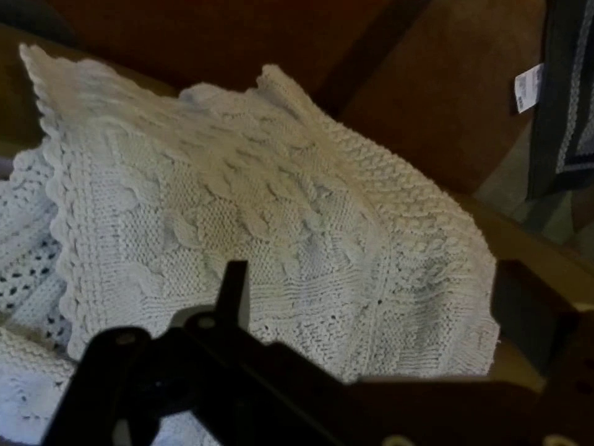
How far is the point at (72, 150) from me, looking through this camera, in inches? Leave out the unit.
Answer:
12.2
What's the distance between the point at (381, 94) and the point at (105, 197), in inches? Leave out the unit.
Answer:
36.7
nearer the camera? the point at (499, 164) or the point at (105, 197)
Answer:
point at (105, 197)
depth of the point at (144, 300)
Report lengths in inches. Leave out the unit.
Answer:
12.6
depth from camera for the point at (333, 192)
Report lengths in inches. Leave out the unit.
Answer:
15.3
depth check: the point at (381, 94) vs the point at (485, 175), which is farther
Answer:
point at (485, 175)
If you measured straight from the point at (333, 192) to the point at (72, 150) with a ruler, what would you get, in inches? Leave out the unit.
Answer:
8.0
